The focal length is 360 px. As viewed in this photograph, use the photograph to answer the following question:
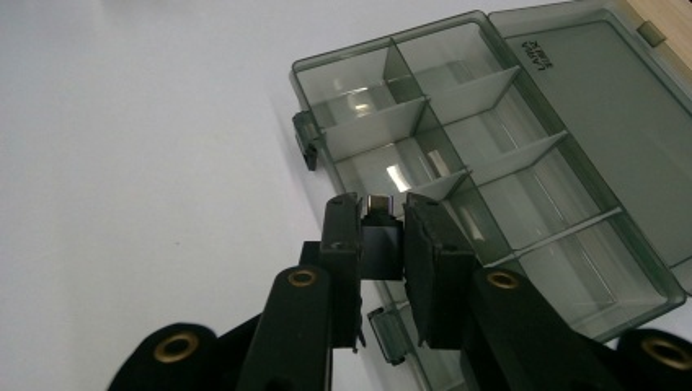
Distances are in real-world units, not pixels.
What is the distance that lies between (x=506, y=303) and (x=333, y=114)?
0.199 metres

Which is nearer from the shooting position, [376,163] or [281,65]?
[376,163]

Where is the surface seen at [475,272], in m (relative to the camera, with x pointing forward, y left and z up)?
(0.070, -0.026, -0.015)

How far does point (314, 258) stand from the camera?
3.36 inches

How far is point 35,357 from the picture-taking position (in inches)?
7.36

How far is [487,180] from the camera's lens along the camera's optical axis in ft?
0.717

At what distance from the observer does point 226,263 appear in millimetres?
206

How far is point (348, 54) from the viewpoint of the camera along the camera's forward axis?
0.214 meters

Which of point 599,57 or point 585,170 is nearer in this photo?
point 585,170

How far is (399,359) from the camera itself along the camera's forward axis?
0.163 metres

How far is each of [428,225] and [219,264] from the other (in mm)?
159

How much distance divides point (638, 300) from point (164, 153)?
0.288m

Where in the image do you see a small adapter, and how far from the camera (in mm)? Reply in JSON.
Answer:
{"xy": [381, 240], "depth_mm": 91}

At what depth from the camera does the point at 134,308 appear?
0.644ft

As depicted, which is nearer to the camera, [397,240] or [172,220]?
[397,240]

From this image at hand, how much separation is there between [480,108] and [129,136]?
23.6 centimetres

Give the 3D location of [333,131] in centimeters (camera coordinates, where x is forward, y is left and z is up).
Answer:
(19.3, 0.6, 3.5)

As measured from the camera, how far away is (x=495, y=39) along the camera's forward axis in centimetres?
22.5
